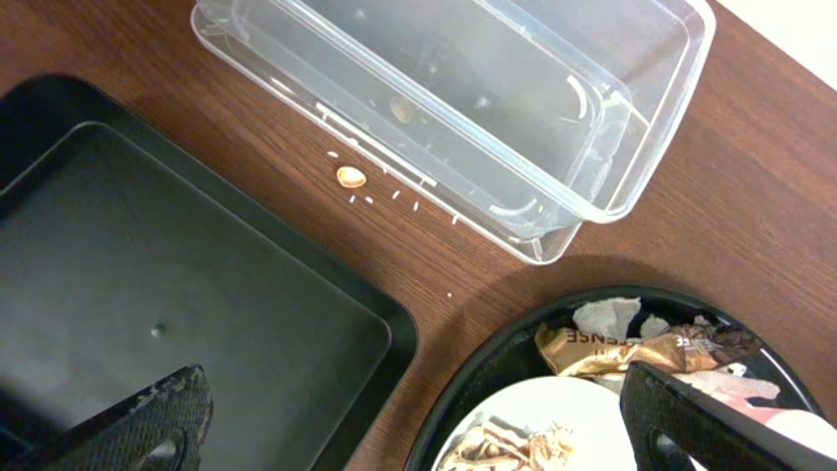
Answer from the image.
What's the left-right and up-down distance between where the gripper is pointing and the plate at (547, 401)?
Right 8.6 cm, down 15.1 cm
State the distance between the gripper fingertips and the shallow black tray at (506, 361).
Approx. 22.0 cm
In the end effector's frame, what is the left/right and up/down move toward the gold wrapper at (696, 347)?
Right 18.7 cm, down 12.0 cm
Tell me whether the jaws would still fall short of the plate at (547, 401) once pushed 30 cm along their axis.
No
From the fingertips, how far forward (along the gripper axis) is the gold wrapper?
Approx. 15.3 cm
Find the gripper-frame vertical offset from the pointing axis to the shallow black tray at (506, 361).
Down 13.9 cm
